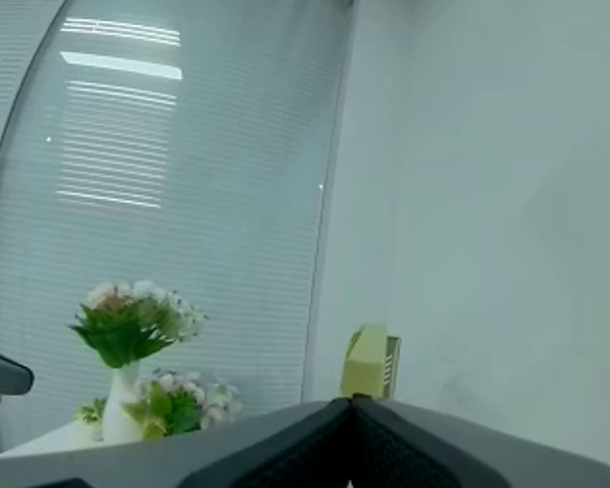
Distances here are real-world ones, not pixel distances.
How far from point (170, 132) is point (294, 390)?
0.918m

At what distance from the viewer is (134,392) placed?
46.7 cm

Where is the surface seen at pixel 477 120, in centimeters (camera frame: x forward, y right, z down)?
(74.2, 51.1, -38.0)

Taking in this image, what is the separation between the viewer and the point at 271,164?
955 mm

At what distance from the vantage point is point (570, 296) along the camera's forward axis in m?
0.428

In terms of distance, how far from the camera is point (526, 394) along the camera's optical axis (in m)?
0.468

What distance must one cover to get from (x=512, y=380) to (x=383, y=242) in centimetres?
61.9

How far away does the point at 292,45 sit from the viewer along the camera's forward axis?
1.015 metres

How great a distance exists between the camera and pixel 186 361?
0.840 m

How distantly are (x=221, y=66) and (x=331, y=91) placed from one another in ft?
1.347

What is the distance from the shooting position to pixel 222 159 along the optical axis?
0.917m

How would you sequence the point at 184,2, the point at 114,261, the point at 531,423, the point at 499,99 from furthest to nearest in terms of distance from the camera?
1. the point at 184,2
2. the point at 114,261
3. the point at 499,99
4. the point at 531,423

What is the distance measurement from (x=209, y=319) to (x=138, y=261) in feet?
0.892

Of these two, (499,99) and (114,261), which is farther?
(114,261)

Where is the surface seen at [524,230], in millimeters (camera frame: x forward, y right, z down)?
(559, 504, -32)

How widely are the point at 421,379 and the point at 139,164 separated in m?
1.063

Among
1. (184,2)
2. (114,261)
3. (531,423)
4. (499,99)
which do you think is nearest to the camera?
(531,423)

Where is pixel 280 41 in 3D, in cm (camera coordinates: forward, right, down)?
(100.2, -11.5, -77.8)

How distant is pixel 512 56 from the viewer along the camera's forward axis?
2.082 feet

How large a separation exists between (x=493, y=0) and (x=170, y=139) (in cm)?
120.6

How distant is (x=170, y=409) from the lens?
0.457m

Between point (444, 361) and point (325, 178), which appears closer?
point (444, 361)

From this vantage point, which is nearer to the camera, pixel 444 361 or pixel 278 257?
pixel 444 361
